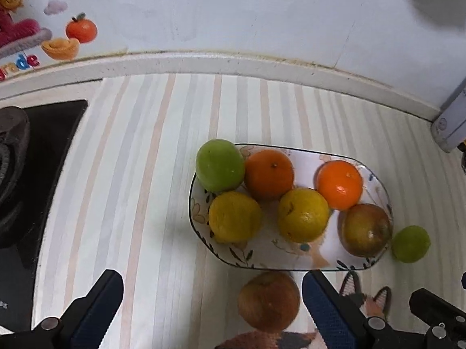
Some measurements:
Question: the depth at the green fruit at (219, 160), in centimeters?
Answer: 26.2 centimeters.

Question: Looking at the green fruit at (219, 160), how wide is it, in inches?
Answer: It measures about 2.1 inches.

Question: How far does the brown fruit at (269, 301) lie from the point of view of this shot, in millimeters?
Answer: Maybe 218 millimeters.

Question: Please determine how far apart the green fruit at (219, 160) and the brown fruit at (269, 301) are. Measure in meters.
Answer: approx 0.152 meters

